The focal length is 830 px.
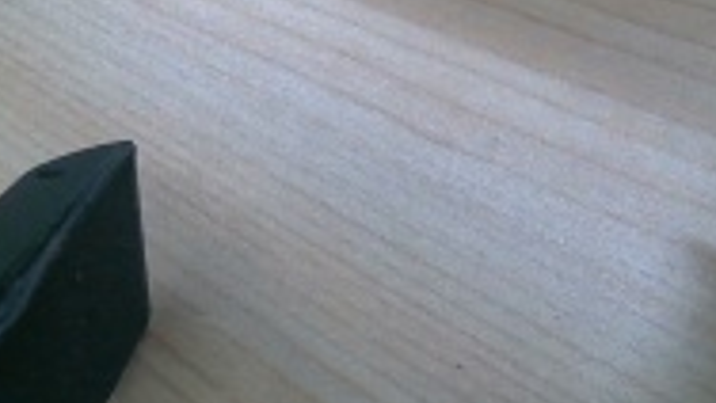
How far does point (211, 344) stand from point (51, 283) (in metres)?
0.06

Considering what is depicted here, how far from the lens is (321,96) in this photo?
0.15m

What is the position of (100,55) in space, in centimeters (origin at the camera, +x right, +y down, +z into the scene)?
(-4.8, -2.7, 15.4)

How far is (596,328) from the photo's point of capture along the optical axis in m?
0.13

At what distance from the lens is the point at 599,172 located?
0.14m

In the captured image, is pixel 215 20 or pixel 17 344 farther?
pixel 215 20

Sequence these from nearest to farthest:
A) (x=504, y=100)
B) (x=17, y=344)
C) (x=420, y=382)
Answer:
(x=17, y=344) < (x=420, y=382) < (x=504, y=100)

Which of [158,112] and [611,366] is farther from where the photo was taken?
[158,112]

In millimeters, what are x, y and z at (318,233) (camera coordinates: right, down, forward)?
(-6, 5, 137)

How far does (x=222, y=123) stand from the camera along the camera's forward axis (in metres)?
0.15

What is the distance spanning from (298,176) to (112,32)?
4.8 cm

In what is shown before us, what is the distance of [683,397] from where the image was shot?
0.408ft

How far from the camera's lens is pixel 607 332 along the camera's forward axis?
0.422 feet

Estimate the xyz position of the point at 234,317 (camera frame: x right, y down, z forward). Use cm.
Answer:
(-1.9, 1.8, 13.1)

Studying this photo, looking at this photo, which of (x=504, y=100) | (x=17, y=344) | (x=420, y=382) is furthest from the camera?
(x=504, y=100)

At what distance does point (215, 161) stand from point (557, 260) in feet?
0.20

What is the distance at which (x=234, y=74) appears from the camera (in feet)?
0.50

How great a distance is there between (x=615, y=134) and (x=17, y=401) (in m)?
0.11

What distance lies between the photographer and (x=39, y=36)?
6.14 inches

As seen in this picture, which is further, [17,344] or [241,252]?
[241,252]

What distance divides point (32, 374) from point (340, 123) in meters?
0.08

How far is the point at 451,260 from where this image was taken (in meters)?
0.13

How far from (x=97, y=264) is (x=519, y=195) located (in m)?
0.08
